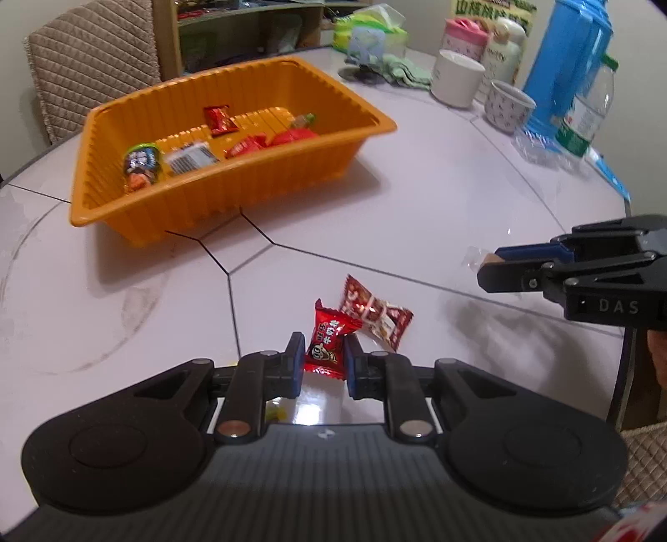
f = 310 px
(1) How far into the scene is point (274,344), counting from the camera? (Unit: centimetres) Spell it out.
Solution: twenty centimetres
(2) Judging from the image, how far is point (265,266) from point (353,50)? (Unit: centimetres) Spell it out.
Solution: forty-two centimetres
(3) How far away does point (382,418) sit from the point where this was shot? (Unit: centimetres) Spell it out.
Solution: eighteen centimetres
(4) Tell me the distance from the camera to point (105,87). (Unit: centimetres) Spell it out.
Solution: sixty-nine centimetres
(5) Which is nearer in depth, point (353,50) or point (77,242)?
Solution: point (77,242)
(6) Next, the distance between point (105,87) and point (274,344). (Unit: centimetres) Spell it out.
Solution: one hundred four centimetres
(7) Quick one: depth of point (139,254)? (Unit: centimetres) Spell it out.
Solution: twenty-three centimetres
